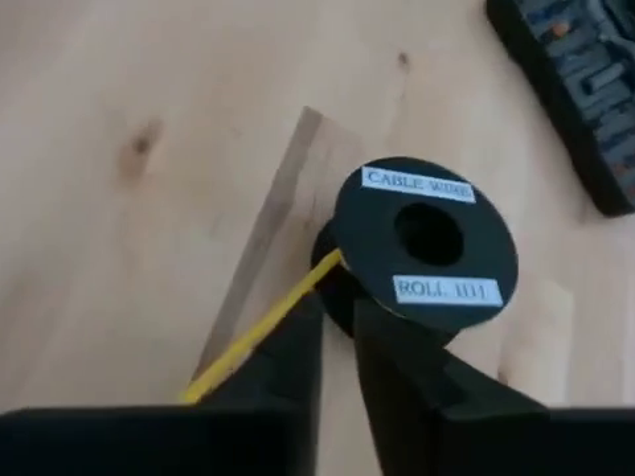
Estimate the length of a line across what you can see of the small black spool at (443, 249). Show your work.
Actual size ≈ 7.3 cm
Opposite edges: (315, 243), (516, 253)
Size in the image = √((516 - 315)² + (253 - 243)²) = 201 px
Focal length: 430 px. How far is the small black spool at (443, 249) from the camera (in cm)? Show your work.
Depth = focal length × actual size / size in the image = 430 × 7.3 / 201 = 15.6 cm
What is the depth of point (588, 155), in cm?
24.9
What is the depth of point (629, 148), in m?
0.25
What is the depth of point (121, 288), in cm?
14.4
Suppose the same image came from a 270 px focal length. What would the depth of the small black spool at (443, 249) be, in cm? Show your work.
Depth = focal length × actual size / size in the image = 270 × 7.3 / 201 = 9.8 cm
